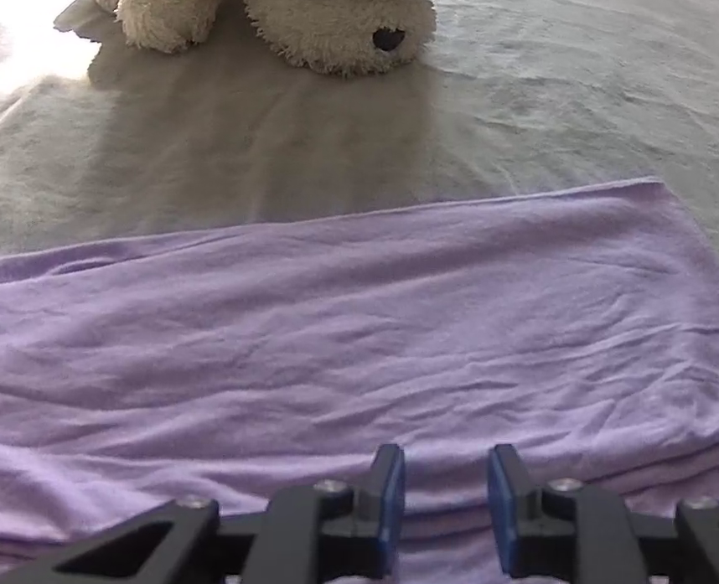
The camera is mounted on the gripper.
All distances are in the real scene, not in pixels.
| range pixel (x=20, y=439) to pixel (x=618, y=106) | 369 mm. |
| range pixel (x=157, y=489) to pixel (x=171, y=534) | 89 mm. |
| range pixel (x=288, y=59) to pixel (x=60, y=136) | 137 mm. |
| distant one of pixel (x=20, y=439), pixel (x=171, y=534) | Pixel (x=20, y=439). |
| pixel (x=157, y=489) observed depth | 164 mm. |
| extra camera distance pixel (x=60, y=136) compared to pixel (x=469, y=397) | 88 mm. |
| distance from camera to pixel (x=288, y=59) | 346 mm. |
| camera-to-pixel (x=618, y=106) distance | 363 mm. |
